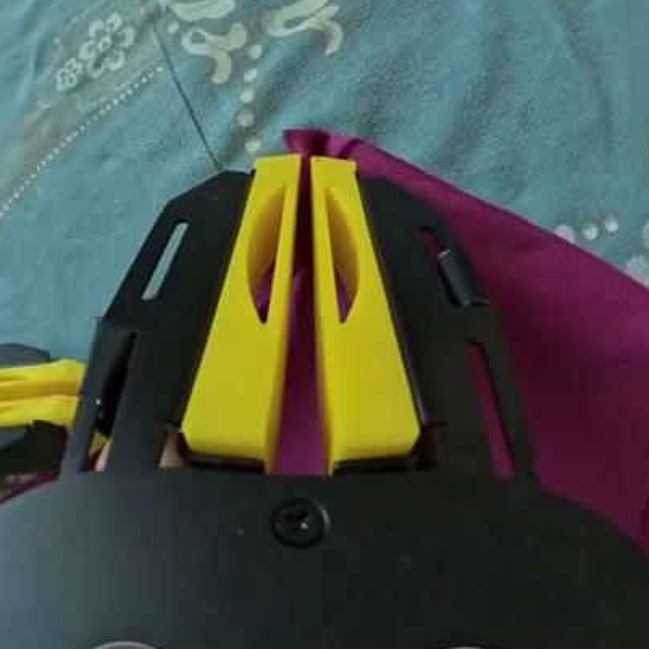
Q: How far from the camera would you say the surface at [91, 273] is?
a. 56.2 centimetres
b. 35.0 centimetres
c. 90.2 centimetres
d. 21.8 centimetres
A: d
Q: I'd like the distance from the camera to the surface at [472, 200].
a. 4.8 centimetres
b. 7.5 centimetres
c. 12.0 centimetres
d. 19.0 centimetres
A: d
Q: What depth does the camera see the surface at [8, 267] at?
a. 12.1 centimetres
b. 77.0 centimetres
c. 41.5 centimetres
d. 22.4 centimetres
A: d
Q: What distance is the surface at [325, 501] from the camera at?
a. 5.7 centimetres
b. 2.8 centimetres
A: a
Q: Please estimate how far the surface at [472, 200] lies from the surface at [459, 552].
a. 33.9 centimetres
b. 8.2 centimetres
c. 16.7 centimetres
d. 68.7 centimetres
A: c
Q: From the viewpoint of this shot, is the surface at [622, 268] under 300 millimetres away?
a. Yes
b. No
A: a
